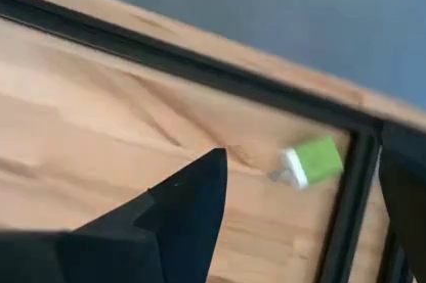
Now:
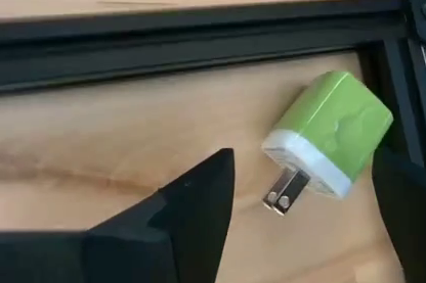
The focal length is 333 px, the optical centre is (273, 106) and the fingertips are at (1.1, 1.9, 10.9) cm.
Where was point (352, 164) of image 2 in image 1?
[312, 173]
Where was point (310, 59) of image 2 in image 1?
[325, 125]
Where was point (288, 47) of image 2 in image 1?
[314, 113]
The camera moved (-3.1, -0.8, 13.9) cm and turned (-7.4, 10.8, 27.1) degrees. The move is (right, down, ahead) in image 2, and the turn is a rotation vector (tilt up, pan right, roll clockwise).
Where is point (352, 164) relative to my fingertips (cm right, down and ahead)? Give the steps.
Same point in image 1: (312, 173)
Lens distortion: small
With the camera's turn undone = (312, 173) rotated by (7.4, -10.8, -27.1) degrees = (267, 120)
Shift in x = 267 - 352 = -85 px
Pixels from centre = 267 - 273 = -6 px
Depth = (focal length * move right - pixels from centre * move ahead) / shift = (333 * (-3.1) - (-6) * 13.9) / (-85) = (-1032.3 - (-83.4)) / (-85) = -948.9 / (-85) = 11.2 cm
Right of the camera = (x - centre x) * depth / focal length = (352 - 273) * 11.2 / 333 = 2.7 cm
Down from the camera = (y - centre y) * depth / focal length = (164 - 106) * 11.2 / 333 = 2.0 cm
Offset = (right, down, depth) - fingertips = (2.7, 2.0, 11.2) - (1.1, 1.9, 10.9) = (1.6, 0.1, 0.3) cm
Between the fingers? yes
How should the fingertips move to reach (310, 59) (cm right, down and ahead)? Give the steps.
Same point in image 1: (325, 125)
Lens distortion: small
With the camera's turn undone = (325, 125) rotated by (7.4, -10.8, -27.1) degrees = (257, 72)
Shift in x = 257 - 310 = -53 px
Pixels from centre = 257 - 273 = -16 px
Depth = (focal length * move right - pixels from centre * move ahead) / shift = (333 * (-3.1) - (-16) * 13.9) / (-53) = (-1032.3 - (-222.4)) / (-53) = -809.9 / (-53) = 15.3 cm
Right of the camera = (x - centre x) * depth / focal length = (310 - 273) * 15.3 / 333 = 1.7 cm
Down from the camera = (y - centre y) * depth / focal length = (59 - 106) * 15.3 / 333 = -2.2 cm
Offset = (right, down, depth) - fingertips = (1.7, -2.2, 15.3) - (1.1, 1.9, 10.9) = (0.6, -4.1, 4.4) cm
Between the fingers? no
